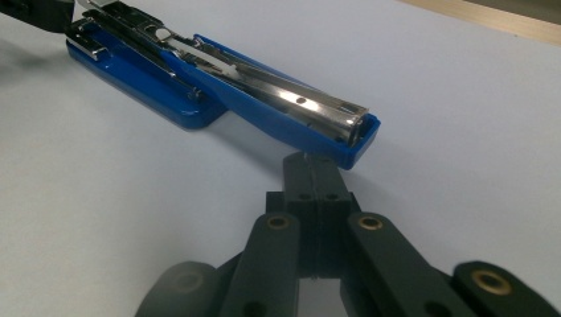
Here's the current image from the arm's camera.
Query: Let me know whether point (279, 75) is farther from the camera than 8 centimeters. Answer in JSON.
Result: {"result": true}
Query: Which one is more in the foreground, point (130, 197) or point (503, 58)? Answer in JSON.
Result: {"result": "point (130, 197)"}
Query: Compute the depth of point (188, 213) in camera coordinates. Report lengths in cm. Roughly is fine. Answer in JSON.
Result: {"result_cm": 13}
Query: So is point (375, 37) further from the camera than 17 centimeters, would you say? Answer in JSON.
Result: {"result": true}
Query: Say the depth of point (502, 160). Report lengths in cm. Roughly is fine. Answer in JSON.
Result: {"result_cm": 15}
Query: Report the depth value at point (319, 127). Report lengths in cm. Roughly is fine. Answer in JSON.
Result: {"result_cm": 11}
